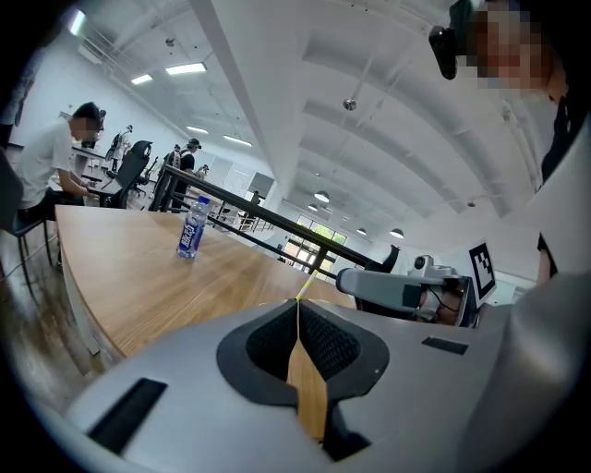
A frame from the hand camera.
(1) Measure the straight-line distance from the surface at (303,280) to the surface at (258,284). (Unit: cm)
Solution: ~32 centimeters
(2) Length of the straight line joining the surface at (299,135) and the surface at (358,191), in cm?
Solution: ~310 centimeters
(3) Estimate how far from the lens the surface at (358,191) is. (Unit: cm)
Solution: ~518 centimeters
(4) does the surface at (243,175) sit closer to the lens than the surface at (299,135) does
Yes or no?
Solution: no
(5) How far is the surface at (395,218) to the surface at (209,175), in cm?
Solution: ~816 centimeters
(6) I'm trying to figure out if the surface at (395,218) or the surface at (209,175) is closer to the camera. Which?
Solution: the surface at (209,175)
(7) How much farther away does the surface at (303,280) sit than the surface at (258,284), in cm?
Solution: ~25 centimeters
